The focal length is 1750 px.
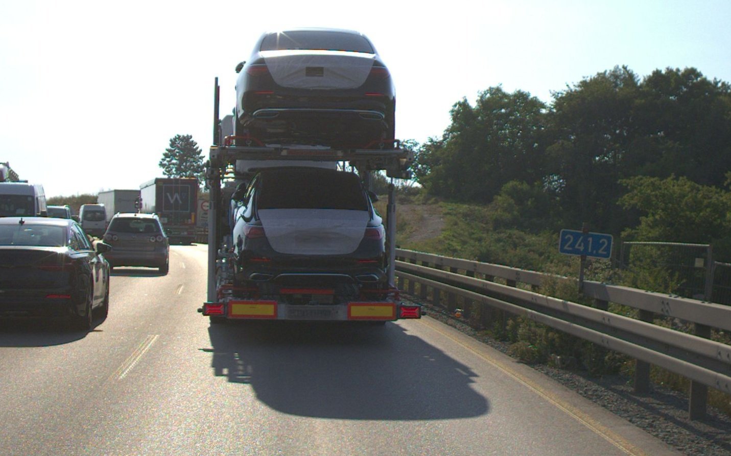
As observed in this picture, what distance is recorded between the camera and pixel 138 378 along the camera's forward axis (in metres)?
16.1

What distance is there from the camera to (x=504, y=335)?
22699 millimetres

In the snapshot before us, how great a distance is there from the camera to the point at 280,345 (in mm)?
20788

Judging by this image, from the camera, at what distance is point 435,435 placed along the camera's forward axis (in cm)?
1214

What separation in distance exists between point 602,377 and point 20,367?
5603mm

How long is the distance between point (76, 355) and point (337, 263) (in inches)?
124

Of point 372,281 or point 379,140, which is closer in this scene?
point 372,281

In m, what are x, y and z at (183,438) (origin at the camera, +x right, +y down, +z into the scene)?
(-1.23, 1.41, 11.79)

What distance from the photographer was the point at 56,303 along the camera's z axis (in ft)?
68.4

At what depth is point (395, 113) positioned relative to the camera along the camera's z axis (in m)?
19.8

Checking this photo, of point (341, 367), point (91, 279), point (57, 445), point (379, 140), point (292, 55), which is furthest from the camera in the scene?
point (379, 140)

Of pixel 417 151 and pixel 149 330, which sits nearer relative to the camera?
pixel 417 151

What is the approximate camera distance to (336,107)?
19714 mm

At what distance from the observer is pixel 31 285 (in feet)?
68.7

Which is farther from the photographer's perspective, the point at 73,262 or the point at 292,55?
the point at 73,262

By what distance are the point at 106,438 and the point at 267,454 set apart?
1.26 m

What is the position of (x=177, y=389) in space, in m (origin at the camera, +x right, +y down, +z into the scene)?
(-1.63, 1.39, 15.09)

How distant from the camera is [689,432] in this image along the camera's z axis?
41.7 ft

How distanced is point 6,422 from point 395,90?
8.20 meters

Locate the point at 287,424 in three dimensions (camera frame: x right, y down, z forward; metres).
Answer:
(-0.56, 1.41, 12.63)

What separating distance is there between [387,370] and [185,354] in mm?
2589

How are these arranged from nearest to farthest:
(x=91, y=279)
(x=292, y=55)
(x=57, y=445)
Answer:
(x=57, y=445)
(x=292, y=55)
(x=91, y=279)

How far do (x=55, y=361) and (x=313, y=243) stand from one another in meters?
3.38
